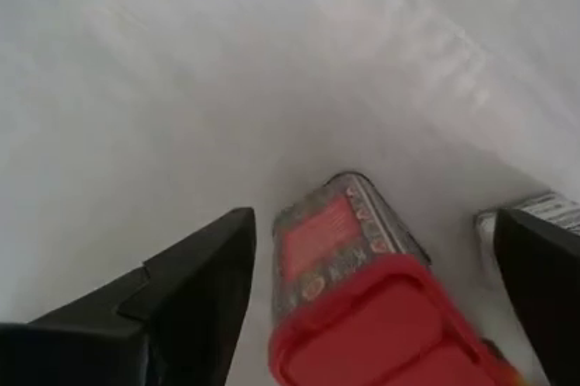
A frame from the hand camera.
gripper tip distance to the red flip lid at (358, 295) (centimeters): 1.6
